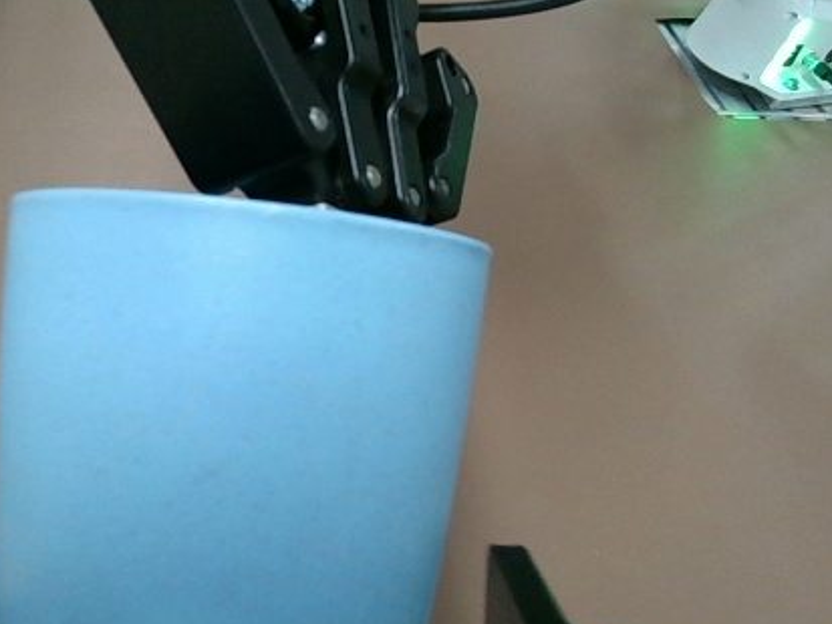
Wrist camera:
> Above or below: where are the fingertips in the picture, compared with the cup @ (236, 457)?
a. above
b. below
b.
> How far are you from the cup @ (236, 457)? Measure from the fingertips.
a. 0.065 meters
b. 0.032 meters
a.
